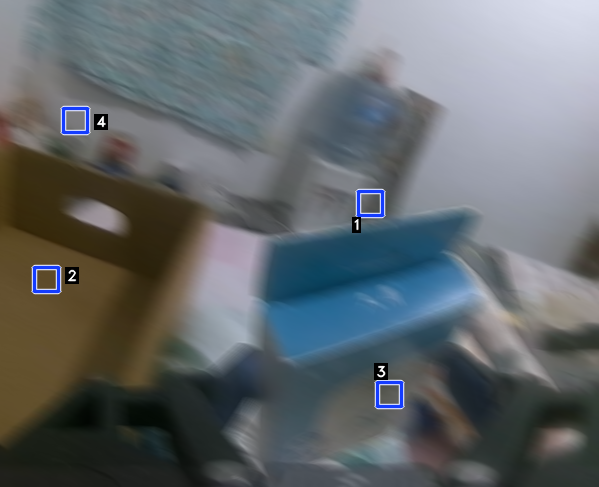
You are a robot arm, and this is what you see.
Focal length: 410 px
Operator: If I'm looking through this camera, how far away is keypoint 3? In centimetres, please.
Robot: The estimated depth of keypoint 3 from the camera is 13.3 centimeters.
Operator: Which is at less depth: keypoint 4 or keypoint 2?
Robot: Of keypoint 4 and keypoint 2, the camera is closer to keypoint 2.
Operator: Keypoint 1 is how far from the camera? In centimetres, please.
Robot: The range from the camera to keypoint 1 is 199.1 centimeters.
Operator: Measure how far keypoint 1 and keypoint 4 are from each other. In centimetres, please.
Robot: Measured point to point, keypoint 1 and keypoint 4 are 151.6 centimeters apart.
